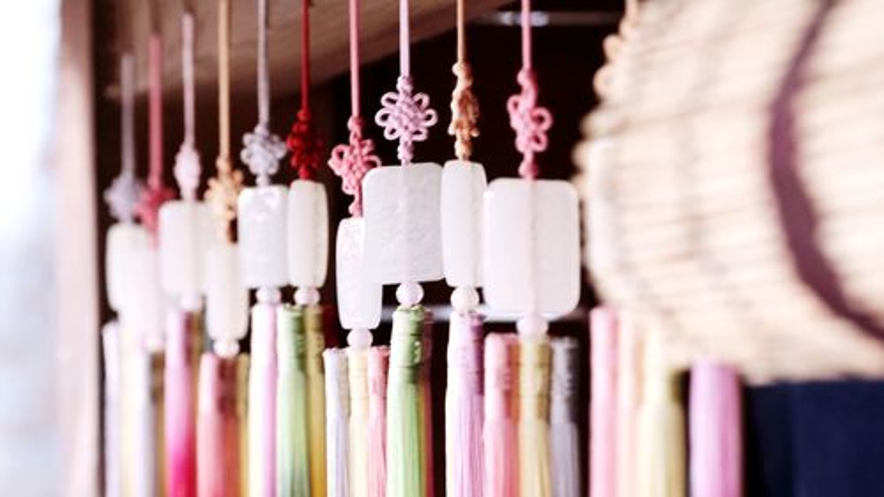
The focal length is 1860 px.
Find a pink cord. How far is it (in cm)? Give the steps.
Location: (156, 140)
Endpoints: (152, 234), (156, 34)
Size in pixels = √((156 − 152)² + (234 − 34)²) = 200 px
Actual size ≈ 8.9 cm
Depth = focal length × actual size / size in pixels = 1860 × 8.9 / 200 = 82.8 cm
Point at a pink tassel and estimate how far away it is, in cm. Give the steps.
Location: (181, 402)
Endpoints: (181, 496), (182, 312)
Size in pixels = √((182 − 181)² + (496 − 312)²) = 184 px
Actual size ≈ 7.7 cm
Depth = focal length × actual size / size in pixels = 1860 × 7.7 / 184 = 77.8 cm
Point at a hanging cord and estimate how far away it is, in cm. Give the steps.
Location: (190, 140)
Endpoints: (188, 9), (188, 200)
Size in pixels = 200 − 9 = 191 px
Actual size ≈ 8.3 cm
Depth = focal length × actual size / size in pixels = 1860 × 8.3 / 191 = 80.8 cm
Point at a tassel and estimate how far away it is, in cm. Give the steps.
Location: (292, 405)
Endpoints: (290, 306), (292, 496)
Size in pixels = √((292 − 290)² + (496 − 306)²) = 190 px
Actual size ≈ 7.3 cm
Depth = focal length × actual size / size in pixels = 1860 × 7.3 / 190 = 71.5 cm
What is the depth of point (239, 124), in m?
0.805
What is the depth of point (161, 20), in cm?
82.8
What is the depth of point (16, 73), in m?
0.930
